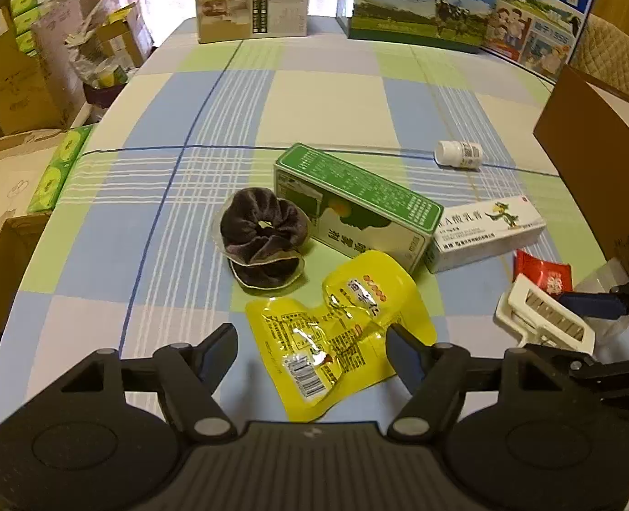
[INFO] nearer of the spot at (x=375, y=231) and the spot at (x=509, y=22): The spot at (x=375, y=231).
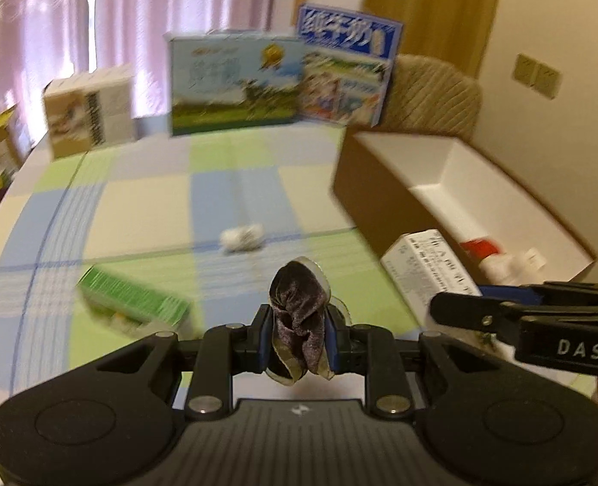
[INFO] nearer of the spot at (x=533, y=30) and the spot at (x=61, y=289): The spot at (x=61, y=289).
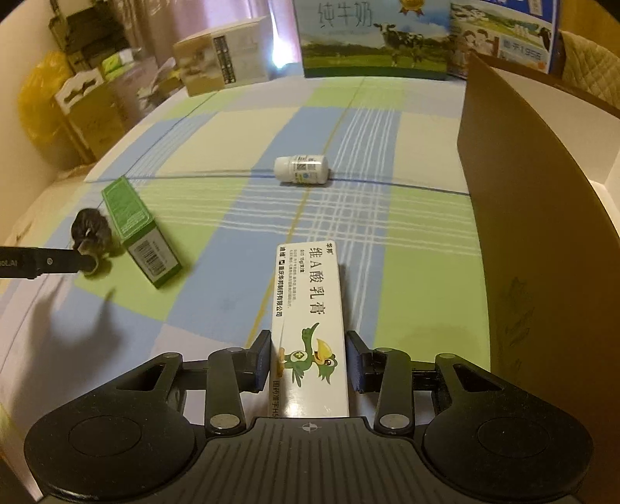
[INFO] nearer of the spot at (x=472, y=318) and the spot at (x=150, y=206): The spot at (x=472, y=318).
